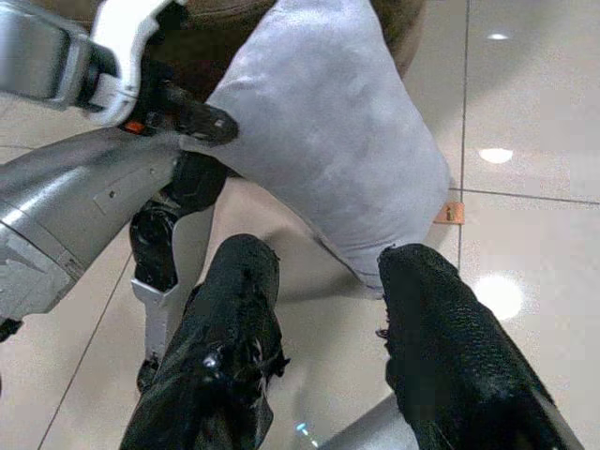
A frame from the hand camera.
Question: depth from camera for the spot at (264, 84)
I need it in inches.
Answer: I'd estimate 14.4 in.

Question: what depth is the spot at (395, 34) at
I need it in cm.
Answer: Close to 61.7 cm.

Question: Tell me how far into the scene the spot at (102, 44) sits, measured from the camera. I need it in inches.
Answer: 10.1 in or so.

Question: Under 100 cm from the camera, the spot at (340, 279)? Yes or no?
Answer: Yes.

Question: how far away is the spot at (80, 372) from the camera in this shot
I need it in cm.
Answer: Depth: 70.0 cm.

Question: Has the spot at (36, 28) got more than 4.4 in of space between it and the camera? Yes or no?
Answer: Yes.

